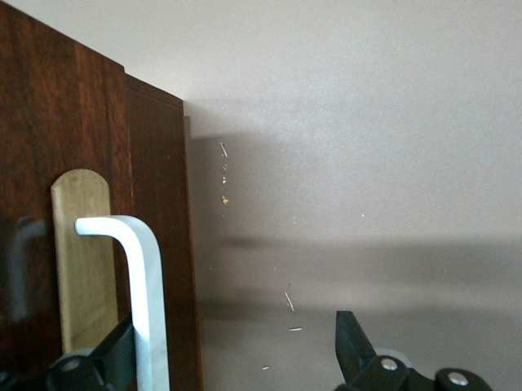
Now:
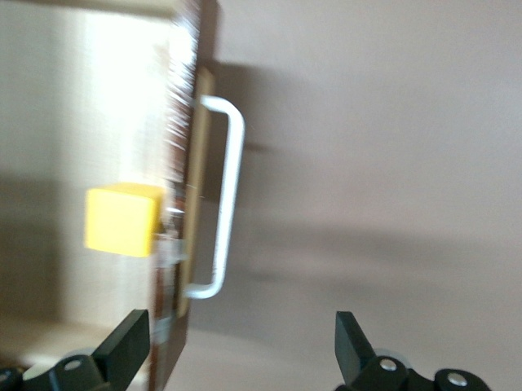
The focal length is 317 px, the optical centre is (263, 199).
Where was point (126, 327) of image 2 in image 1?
on the gripper
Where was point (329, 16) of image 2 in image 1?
[468, 26]
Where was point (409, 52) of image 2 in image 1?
out of view
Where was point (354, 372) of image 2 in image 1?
on the gripper
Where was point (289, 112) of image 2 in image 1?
[424, 185]
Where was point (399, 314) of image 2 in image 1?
out of view
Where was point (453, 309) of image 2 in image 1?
out of view
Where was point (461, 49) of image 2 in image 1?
out of view
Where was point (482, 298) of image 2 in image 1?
out of view
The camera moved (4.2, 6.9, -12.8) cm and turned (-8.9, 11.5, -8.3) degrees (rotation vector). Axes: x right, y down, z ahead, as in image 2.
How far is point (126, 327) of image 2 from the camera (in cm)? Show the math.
Same point in image 1: it moves with the camera, so can't triangulate
Depth ≈ 13.1 cm
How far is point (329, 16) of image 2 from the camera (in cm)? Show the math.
Same point in image 1: (468, 26)
Lens distortion: small
Without the rotation = (468, 26) rotated by (8.9, -11.5, 8.3) degrees = (425, 8)
Parallax in x = 425 - 329 = 96 px
Pixels from centre = 425 - 263 = 162 px
Depth = (focal length * move right - pixels from centre * move ahead) / parallax = (317 * 4.2 - 162 * (-12.8)) / 96 = (1331.4 - (-2073.6)) / 96 = 3405 / 96 = 35.5 cm
